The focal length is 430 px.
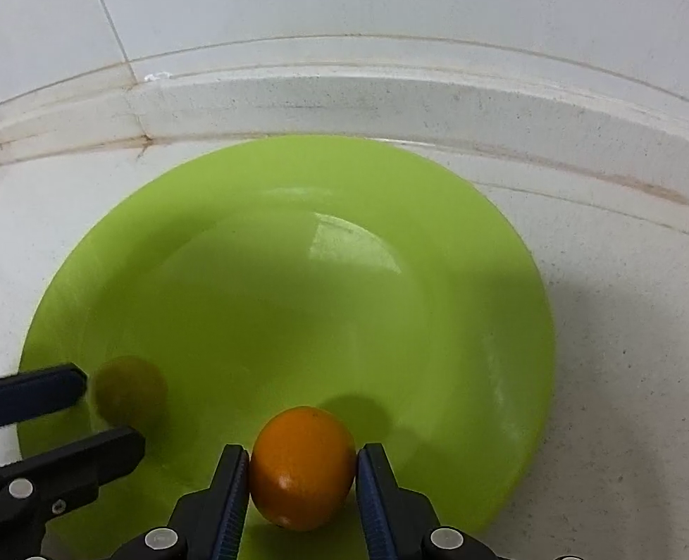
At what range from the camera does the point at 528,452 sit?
112 millimetres

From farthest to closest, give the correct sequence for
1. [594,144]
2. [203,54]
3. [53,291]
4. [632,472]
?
[203,54] > [594,144] > [53,291] > [632,472]

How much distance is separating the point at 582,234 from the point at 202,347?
0.18 meters

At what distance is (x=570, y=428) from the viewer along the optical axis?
134 millimetres

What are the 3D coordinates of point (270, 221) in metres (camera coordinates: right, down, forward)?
(-0.033, -0.027, 0.198)

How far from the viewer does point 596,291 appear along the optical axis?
16.9 centimetres

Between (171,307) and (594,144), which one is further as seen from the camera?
(594,144)

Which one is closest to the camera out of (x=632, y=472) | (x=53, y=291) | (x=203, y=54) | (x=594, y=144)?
(x=632, y=472)

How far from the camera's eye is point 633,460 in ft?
0.40

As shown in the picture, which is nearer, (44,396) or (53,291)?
(44,396)

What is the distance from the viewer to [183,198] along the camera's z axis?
202 millimetres

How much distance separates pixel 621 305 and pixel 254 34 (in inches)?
9.11

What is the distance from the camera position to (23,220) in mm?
246

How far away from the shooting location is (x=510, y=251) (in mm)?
159

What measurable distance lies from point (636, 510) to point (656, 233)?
5.72 inches

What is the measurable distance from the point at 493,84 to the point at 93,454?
0.770 ft

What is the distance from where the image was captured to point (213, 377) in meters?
0.15

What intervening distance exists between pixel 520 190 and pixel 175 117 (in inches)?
8.40

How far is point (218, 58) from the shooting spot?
0.23m

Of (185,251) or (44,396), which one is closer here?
(44,396)

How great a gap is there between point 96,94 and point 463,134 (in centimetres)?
24.6

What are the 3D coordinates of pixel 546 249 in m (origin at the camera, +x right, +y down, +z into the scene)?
(0.093, -0.016, 0.185)

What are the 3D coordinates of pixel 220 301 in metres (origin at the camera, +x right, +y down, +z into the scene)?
(-0.051, 0.008, 0.174)
